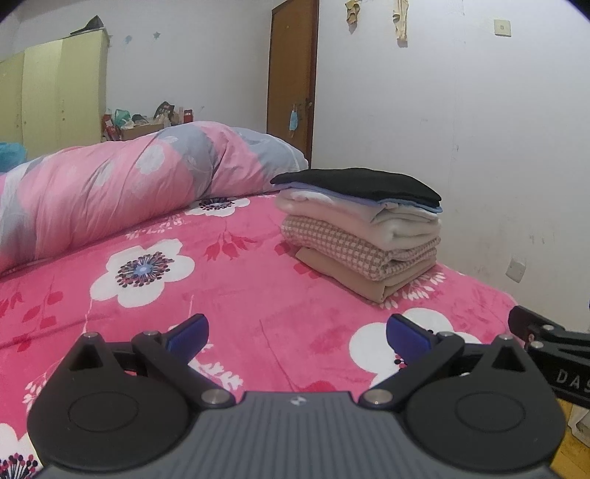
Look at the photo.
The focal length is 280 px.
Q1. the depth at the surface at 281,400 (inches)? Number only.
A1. 2.4

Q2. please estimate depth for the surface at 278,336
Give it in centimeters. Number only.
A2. 39.4

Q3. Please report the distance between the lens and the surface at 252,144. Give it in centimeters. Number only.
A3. 95.5

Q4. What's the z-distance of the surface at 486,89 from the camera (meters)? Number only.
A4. 0.833

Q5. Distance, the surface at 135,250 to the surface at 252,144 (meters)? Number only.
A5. 0.581

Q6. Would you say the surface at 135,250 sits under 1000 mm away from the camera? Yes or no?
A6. yes

